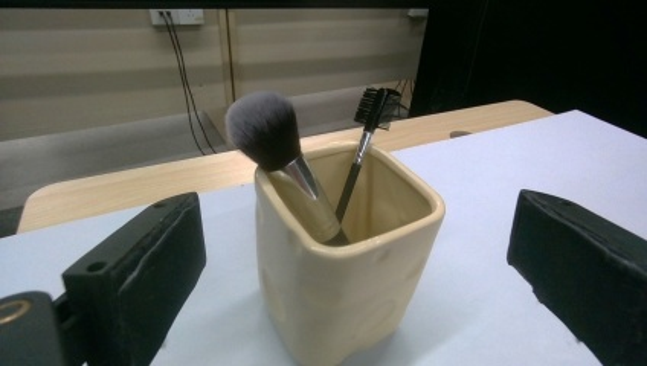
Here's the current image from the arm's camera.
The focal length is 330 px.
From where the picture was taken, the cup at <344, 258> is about 5.3 inches away.
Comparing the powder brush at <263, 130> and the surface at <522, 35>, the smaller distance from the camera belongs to the powder brush at <263, 130>.
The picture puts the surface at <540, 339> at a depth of 9.0 inches.
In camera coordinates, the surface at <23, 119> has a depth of 42.5 inches.
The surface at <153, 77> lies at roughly 47.6 inches from the camera.
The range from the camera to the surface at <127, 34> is 43.2 inches.
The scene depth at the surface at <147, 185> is 14.1 inches.
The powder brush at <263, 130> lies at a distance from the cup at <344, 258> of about 2.7 inches.
